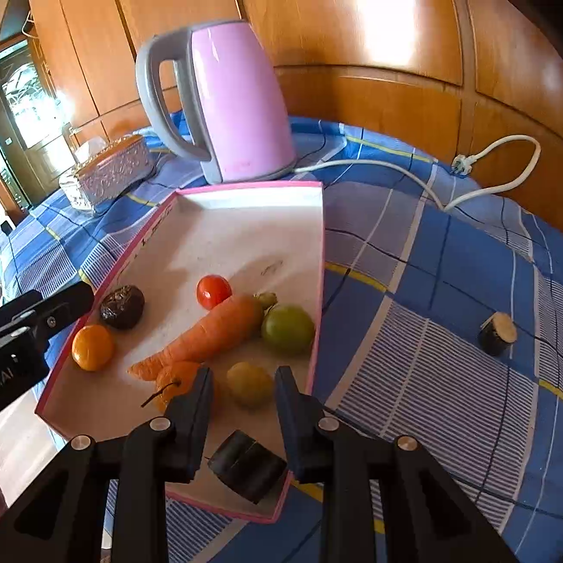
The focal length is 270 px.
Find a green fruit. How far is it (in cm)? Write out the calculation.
Pixel: (287, 329)
Edges: (262, 322), (314, 336)
Apparent size = sqrt((314 - 262)**2 + (336 - 322)**2) = 54 px
Physical size ~ 3.3 cm
Depth = focal length * physical size / apparent size = 270 * 3.3 / 54 = 16.5 cm
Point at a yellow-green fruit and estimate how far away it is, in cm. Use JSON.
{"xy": [249, 383], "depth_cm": 15.0}
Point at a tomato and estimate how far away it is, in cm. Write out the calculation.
Pixel: (213, 291)
Edges: (197, 300), (226, 280)
Apparent size = sqrt((226 - 197)**2 + (300 - 280)**2) = 35 px
Physical size ~ 2.7 cm
Depth = focal length * physical size / apparent size = 270 * 2.7 / 35 = 20.8 cm
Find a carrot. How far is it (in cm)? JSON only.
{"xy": [206, 336], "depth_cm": 17.0}
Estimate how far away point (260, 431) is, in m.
0.147
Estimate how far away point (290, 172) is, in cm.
34.5
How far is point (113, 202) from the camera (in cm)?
43.6
